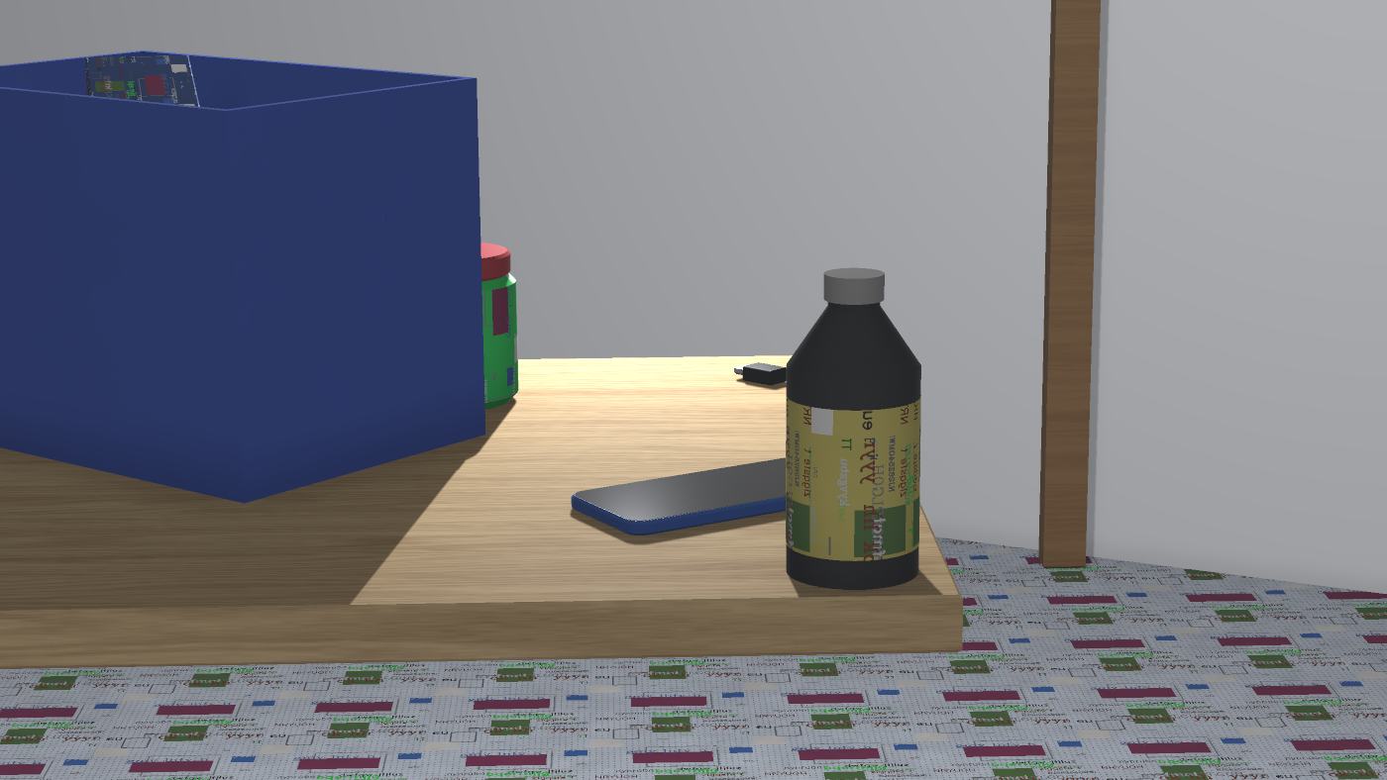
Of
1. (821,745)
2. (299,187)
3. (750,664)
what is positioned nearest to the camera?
(299,187)

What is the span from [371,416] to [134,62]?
0.958 feet

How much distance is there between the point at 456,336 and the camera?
5.286 feet

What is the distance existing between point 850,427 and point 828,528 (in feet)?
0.174

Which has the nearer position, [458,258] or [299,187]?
[299,187]

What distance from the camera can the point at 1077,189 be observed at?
13.966 feet

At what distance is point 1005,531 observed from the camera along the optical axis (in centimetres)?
452.7

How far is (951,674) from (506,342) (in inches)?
89.50

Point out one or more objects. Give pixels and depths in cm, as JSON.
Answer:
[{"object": "phone", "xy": [688, 499], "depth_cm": 146.1}]

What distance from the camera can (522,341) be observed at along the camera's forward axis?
4887 millimetres

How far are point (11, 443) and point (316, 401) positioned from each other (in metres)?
0.217

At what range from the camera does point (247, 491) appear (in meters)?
1.491

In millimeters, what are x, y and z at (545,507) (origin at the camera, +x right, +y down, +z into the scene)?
(-82, 65, 1478)

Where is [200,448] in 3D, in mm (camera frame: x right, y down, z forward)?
(-278, 33, 1505)

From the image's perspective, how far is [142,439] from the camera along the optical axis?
1.536 meters

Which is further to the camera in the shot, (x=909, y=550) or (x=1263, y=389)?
(x=1263, y=389)

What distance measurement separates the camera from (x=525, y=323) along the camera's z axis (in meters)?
4.876

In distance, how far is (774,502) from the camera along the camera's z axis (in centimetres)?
146.0
